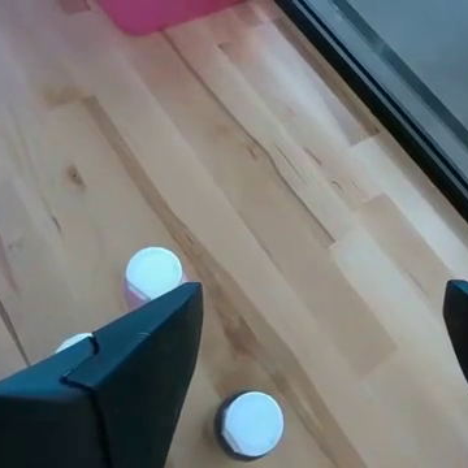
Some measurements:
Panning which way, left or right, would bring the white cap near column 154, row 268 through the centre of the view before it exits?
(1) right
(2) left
2
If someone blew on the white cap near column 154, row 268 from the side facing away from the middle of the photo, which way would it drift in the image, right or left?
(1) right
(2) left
1
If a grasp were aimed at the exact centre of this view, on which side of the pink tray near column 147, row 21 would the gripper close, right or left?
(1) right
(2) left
1
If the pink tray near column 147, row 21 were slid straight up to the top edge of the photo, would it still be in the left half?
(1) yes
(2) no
1
